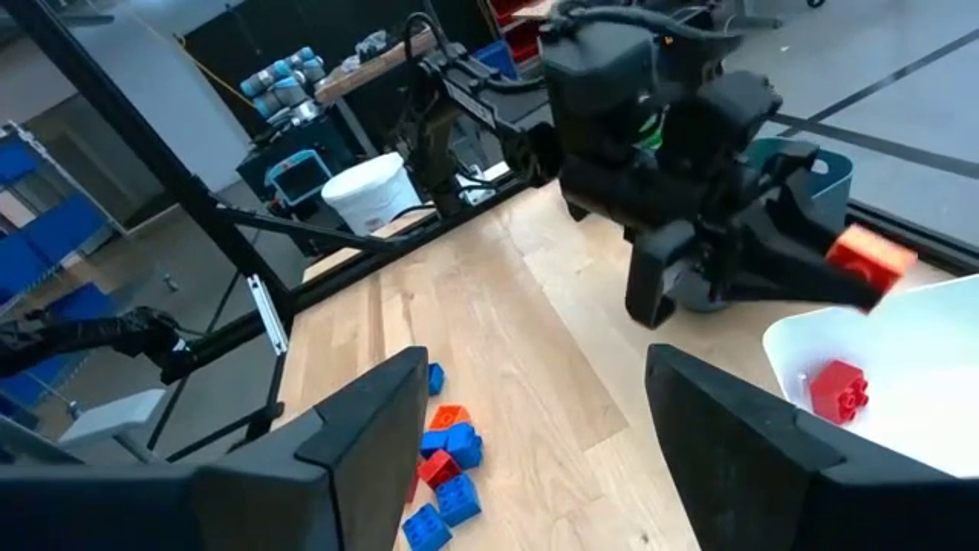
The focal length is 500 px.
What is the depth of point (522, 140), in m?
0.37
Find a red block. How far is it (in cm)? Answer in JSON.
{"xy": [837, 387], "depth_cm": 34.2}
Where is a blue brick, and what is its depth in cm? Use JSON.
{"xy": [464, 446], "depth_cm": 46.3}
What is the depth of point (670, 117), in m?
0.28
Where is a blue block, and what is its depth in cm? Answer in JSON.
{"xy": [456, 496], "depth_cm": 43.2}
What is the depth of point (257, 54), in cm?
415.7
